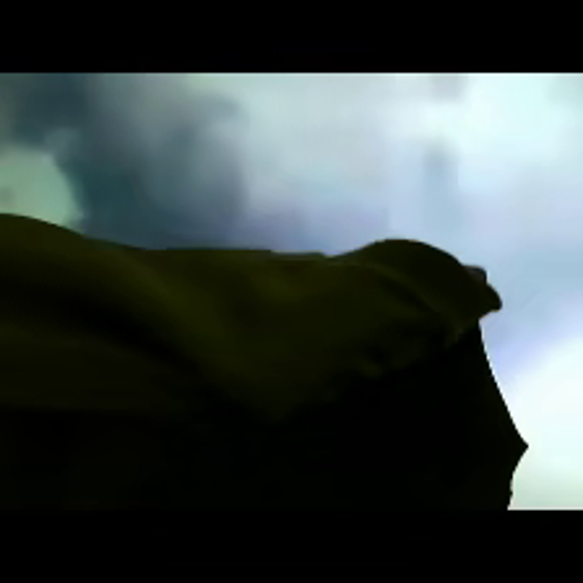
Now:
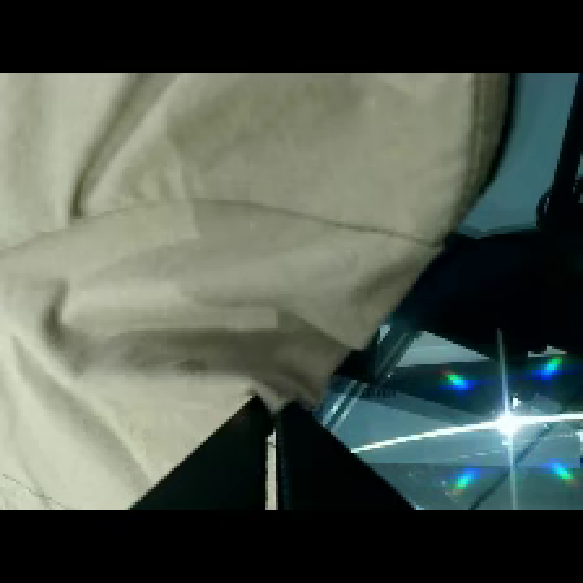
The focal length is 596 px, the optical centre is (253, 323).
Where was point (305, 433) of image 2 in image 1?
on the gripper
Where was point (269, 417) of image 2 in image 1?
on the gripper
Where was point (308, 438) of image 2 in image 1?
on the gripper
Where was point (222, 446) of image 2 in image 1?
on the gripper
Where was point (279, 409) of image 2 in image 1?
on the gripper
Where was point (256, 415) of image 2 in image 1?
on the gripper
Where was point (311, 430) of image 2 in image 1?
on the gripper
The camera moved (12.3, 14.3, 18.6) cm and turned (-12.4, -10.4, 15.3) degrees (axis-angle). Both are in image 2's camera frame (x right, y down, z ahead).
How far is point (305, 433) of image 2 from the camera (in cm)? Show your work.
In image 1: it moves with the camera, so can't triangulate
Depth ≈ 13.6 cm
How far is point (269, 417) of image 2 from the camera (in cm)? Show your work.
In image 1: it moves with the camera, so can't triangulate
Depth ≈ 14.7 cm
